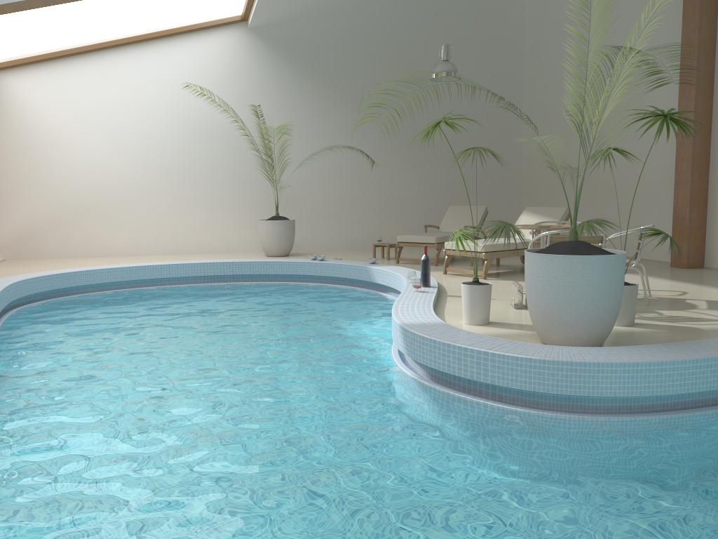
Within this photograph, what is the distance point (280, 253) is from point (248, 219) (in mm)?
1345

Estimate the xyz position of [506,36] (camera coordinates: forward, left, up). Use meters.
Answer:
(12.80, -3.04, 4.80)

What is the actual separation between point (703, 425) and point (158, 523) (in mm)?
2898

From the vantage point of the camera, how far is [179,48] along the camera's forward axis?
441 inches

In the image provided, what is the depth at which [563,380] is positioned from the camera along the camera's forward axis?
3.61m

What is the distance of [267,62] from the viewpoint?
11613mm

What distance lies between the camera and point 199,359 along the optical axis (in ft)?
16.4

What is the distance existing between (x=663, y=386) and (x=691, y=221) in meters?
5.79

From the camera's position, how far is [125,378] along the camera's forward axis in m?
4.50

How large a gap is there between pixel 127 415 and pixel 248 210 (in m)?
8.37

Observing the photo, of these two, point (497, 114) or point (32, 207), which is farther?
point (497, 114)

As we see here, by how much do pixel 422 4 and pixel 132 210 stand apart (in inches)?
270

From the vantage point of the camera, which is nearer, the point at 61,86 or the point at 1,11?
the point at 1,11

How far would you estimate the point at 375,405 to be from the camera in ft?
12.7

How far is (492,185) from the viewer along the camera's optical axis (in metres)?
13.1

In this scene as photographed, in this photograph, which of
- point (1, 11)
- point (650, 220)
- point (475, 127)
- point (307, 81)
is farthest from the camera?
point (475, 127)

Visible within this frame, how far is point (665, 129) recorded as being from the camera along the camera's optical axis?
9.24m

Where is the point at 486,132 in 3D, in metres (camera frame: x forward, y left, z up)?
(12.92, -2.64, 2.83)

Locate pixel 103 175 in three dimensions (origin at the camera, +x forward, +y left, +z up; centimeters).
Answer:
(1108, 456, 168)

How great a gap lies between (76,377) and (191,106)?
784 cm

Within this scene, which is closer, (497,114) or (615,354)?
(615,354)

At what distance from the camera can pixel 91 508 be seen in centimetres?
261

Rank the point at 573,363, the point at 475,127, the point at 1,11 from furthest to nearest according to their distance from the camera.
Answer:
the point at 475,127
the point at 1,11
the point at 573,363
